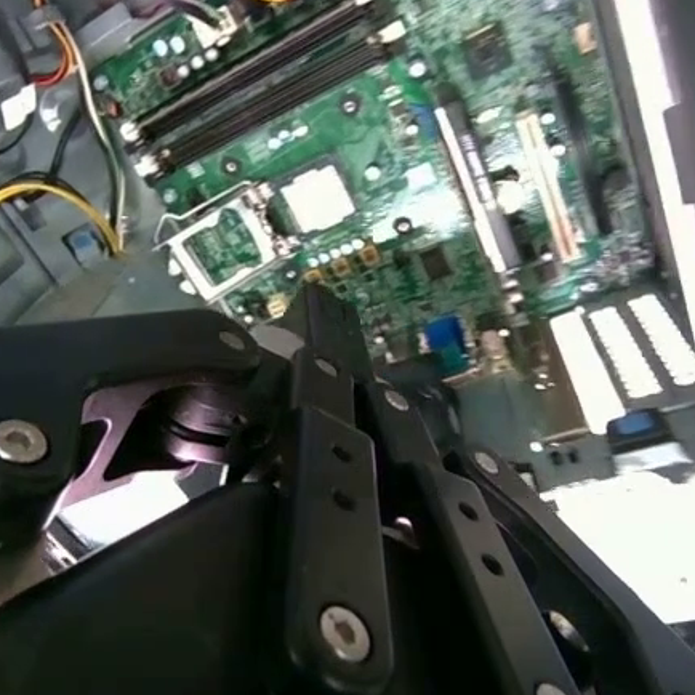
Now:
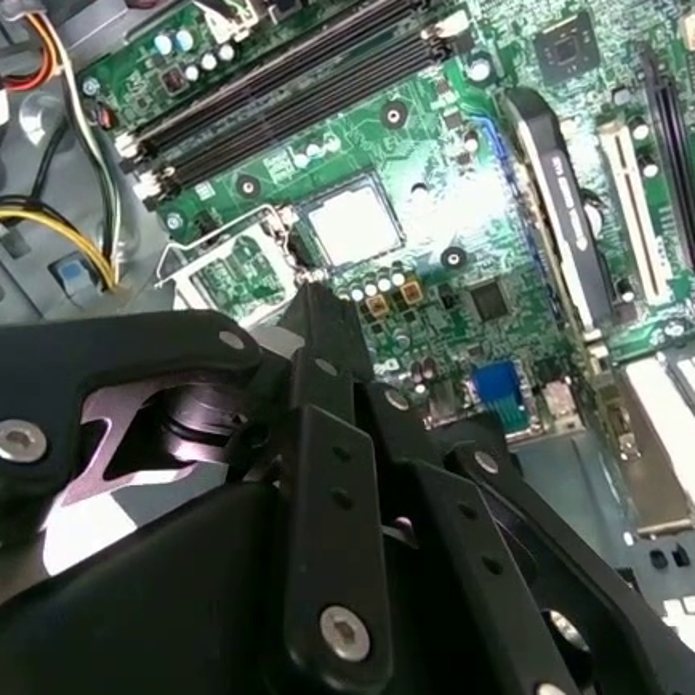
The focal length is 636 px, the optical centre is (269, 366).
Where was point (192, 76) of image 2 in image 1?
[184, 73]
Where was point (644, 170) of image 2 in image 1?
[552, 150]
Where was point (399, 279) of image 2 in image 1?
[359, 244]
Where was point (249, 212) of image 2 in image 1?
[232, 187]
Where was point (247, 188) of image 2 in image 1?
[230, 167]
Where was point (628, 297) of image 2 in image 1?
[547, 257]
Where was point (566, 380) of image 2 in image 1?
[501, 331]
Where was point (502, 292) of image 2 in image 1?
[445, 255]
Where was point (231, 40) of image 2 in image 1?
[215, 45]
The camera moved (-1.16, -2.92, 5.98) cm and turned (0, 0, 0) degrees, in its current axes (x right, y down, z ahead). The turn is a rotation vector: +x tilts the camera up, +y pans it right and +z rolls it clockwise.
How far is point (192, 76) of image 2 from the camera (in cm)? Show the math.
Same point in image 1: (184, 73)
Lens distortion: small
Without the rotation = (184, 73) rotated by (0, 0, 0) degrees = (184, 73)
Disparity in x = 184 - 192 = -8 px, too small to triangulate
Depth ~ 27.1 cm
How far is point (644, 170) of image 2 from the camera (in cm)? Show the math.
Same point in image 1: (552, 150)
Lens distortion: small
Without the rotation = (552, 150) rotated by (0, 0, 0) degrees = (552, 150)
Disparity in x = 552 - 644 = -92 px
Pixels from centre = 552 - 269 = 283 px
Depth = (focal length * move right - pixels from centre * move ahead) / disparity = (636 * (-1.16) - 283 * 5.98) / (-92) = (-737.76 - 1692.34) / (-92) = -2430.1 / (-92) = 26.4 cm
